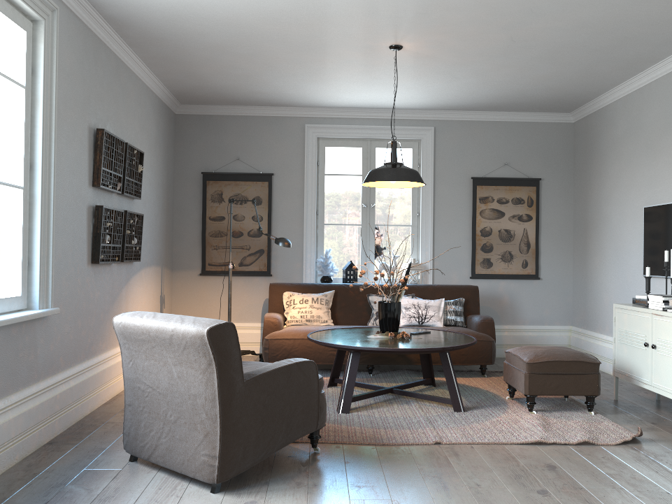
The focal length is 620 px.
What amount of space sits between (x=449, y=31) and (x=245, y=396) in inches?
118

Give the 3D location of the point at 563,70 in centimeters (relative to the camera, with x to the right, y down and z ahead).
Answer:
(197, -157, 533)

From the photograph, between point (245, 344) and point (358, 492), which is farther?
point (245, 344)

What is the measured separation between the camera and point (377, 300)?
19.9 feet

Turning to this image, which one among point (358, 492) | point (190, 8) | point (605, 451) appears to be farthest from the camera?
point (190, 8)

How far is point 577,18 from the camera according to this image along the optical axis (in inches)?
165

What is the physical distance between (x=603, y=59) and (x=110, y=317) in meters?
4.44

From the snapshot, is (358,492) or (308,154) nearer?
(358,492)

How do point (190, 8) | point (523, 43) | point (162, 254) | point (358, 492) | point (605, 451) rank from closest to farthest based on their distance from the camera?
point (358, 492)
point (605, 451)
point (190, 8)
point (523, 43)
point (162, 254)

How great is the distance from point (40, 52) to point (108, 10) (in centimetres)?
81

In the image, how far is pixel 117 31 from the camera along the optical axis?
4.58 meters

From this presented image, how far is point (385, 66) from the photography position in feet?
17.4

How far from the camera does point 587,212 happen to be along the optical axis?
6593 mm

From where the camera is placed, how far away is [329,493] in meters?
2.88

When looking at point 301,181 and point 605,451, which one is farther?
point 301,181

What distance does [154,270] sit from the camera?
6.07 meters

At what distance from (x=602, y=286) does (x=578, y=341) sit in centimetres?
77

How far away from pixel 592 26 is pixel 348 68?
78.3 inches

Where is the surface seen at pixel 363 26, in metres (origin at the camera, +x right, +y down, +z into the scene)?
(0.19, -1.60, 4.40)

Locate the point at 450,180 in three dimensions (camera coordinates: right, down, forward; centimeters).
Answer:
(129, -81, 693)

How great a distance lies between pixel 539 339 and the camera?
22.7 ft

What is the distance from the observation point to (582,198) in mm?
6721

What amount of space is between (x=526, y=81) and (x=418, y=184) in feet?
5.57
